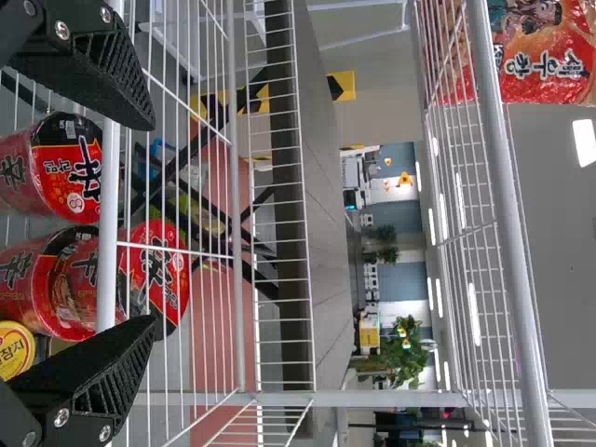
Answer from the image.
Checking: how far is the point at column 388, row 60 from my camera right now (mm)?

The depth is 1557 millimeters.

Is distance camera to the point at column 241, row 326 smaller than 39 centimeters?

No

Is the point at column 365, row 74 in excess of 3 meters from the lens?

No

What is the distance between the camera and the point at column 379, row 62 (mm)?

1567 millimeters from the camera.

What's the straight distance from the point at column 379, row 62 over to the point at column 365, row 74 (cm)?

Somewhere around 7.3 centimeters.

